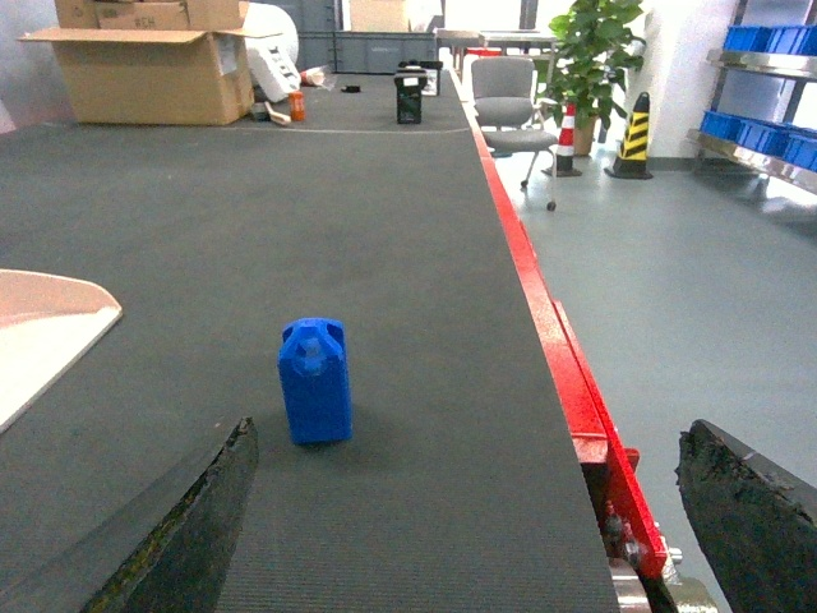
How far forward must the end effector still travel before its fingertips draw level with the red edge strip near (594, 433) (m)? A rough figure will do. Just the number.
0.24

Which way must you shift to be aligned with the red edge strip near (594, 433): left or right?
right

